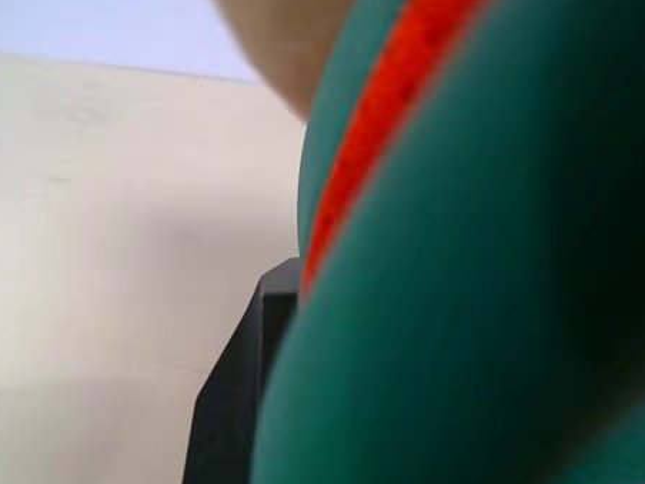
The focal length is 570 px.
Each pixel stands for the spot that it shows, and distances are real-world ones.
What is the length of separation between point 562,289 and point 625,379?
0.55 inches

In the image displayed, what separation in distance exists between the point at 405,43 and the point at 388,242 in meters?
0.02

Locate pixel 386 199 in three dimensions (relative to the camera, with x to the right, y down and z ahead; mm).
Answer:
(7, -5, 64)

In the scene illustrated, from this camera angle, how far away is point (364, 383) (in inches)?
2.33

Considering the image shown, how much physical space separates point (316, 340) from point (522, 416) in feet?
0.08

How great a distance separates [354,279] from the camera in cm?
6.4

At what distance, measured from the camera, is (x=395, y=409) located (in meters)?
0.06

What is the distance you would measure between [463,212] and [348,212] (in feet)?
0.05

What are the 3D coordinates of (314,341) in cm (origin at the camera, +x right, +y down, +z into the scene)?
(-0.1, 1.2, 6.6)

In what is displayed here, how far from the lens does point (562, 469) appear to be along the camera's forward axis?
0.205 feet

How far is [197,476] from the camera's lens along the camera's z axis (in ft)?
0.20

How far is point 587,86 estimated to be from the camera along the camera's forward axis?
0.05m

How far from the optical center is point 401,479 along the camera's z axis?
0.06 m

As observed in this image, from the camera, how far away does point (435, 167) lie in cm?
5.9

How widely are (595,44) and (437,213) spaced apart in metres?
0.02

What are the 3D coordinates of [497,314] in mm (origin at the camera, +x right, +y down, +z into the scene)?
(17, 7, 55)

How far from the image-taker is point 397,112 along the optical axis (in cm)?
6.4
